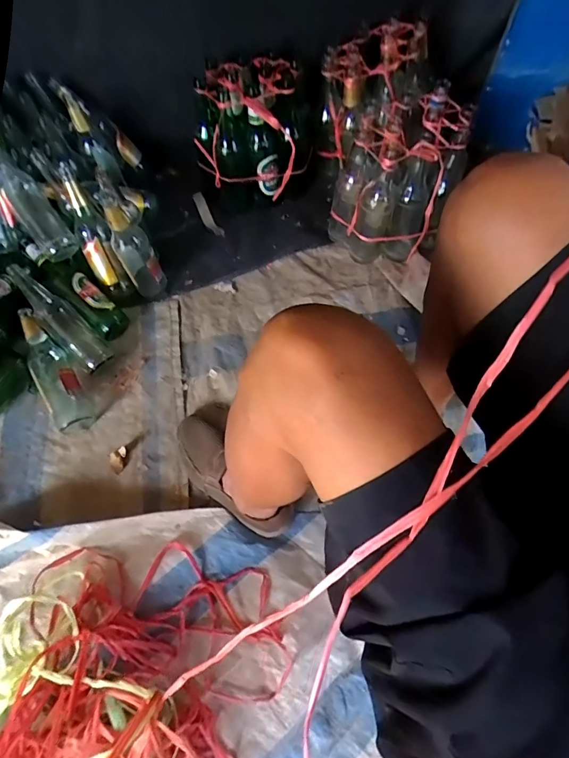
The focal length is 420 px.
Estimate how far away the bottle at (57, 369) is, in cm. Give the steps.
Endpoints: (25, 308), (85, 427)
Actual span ≈ 26.6 cm
Apparent span = sqrt((85 - 25)^2 + (427 - 308)^2) = 133 px
Distance = focal length * actual span / apparent span = 420 * 26.6 / 133 = 84.0 cm
